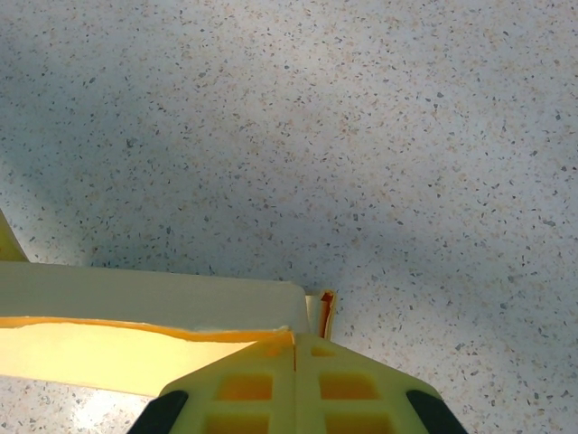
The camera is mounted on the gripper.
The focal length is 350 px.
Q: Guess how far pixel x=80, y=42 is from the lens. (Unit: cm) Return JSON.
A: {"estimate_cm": 27.6}
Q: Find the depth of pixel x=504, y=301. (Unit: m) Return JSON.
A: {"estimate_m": 0.212}
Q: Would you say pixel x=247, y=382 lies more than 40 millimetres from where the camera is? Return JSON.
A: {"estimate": true}
